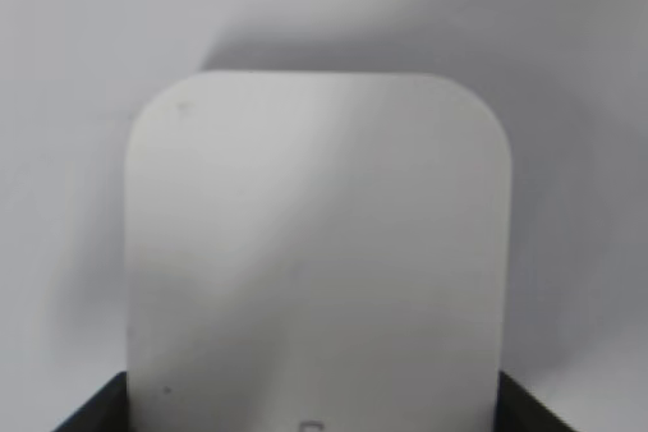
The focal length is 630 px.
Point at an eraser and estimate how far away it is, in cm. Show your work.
Pixel: (317, 331)
Edge pixels: (128, 341), (501, 341)
Span in the image = 501 - 128 = 373 px
Physical span ≈ 5.9 cm
Depth = focal length × physical span / span in the image = 630 × 5.9 / 373 = 10.0 cm
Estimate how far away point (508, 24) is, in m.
0.122
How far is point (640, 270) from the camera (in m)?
0.130
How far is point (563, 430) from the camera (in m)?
0.092
